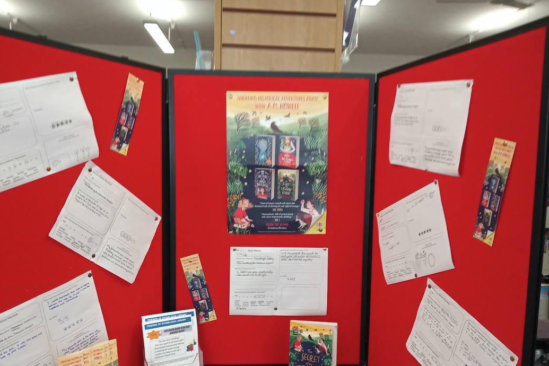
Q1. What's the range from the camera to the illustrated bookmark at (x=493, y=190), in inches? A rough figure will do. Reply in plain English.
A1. 36 in, roughly.

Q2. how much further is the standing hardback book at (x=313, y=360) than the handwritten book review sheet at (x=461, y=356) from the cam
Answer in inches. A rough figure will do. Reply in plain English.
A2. It's 7 in deeper.

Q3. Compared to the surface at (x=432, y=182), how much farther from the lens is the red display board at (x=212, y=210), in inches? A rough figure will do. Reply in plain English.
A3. The gap is 7 in.

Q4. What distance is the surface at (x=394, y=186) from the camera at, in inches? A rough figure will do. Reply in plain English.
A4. It's roughly 46 in from the lens.

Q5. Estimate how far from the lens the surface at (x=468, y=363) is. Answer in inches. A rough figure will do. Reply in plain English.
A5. 38 in from the camera.

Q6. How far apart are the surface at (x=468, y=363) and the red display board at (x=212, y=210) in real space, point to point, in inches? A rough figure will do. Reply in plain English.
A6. Around 28 in, point to point.

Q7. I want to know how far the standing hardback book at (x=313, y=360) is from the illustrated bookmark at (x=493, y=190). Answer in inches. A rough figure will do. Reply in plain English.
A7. I get 23 in.

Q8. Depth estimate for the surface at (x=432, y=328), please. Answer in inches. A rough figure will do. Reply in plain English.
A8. 42 in or so.

